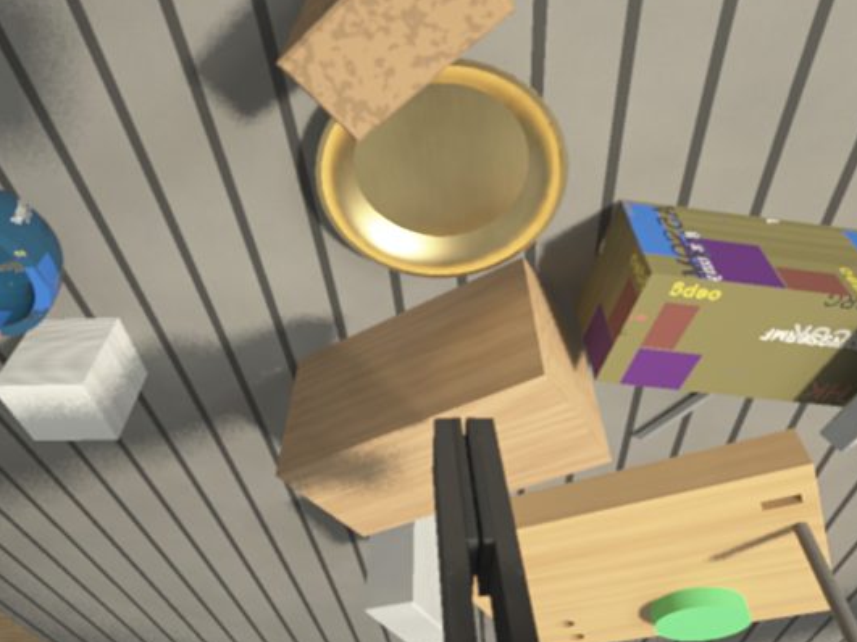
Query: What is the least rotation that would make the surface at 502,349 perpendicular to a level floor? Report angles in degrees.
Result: 0°.
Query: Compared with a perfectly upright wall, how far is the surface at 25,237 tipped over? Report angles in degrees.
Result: 3°.
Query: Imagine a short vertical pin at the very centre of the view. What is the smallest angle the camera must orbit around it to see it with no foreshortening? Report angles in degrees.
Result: 45°.
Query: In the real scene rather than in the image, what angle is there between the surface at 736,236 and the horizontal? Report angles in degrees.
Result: 90°.
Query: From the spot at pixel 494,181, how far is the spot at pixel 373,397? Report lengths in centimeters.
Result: 8.0 cm.
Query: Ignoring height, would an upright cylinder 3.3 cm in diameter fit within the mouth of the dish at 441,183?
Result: Yes.
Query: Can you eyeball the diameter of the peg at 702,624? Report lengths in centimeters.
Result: 5.2 cm.
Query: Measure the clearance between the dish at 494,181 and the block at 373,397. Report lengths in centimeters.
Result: 1.0 cm.
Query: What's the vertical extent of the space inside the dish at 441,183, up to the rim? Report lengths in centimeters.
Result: 0.9 cm.
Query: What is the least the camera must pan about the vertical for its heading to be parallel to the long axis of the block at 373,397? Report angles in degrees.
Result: 58°.
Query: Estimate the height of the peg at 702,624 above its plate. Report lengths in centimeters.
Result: 1.0 cm.
